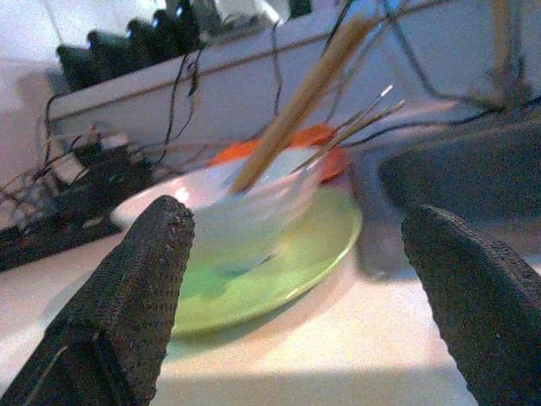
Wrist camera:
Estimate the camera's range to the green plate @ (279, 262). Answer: 23.9 centimetres
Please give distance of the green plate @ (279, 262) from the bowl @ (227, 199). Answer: 7.6 centimetres
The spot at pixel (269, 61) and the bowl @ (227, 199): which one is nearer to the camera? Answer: the bowl @ (227, 199)
